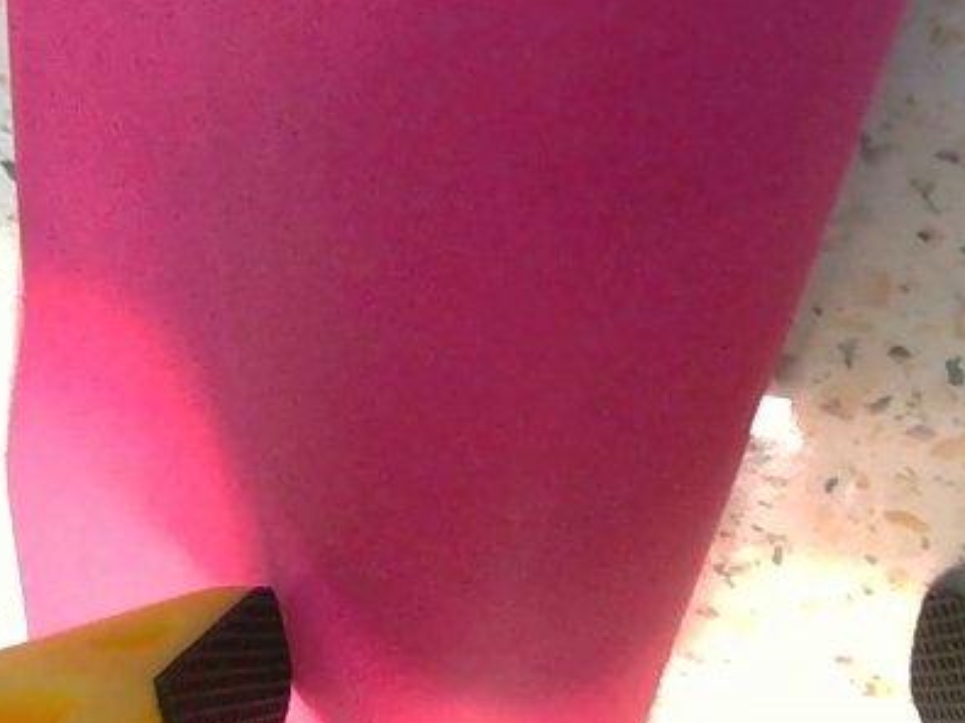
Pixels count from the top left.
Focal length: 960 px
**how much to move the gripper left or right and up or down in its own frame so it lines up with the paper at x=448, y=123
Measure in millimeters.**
14 mm to the left, 49 mm up

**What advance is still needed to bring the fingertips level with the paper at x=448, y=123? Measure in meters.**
Approx. 0.008 m

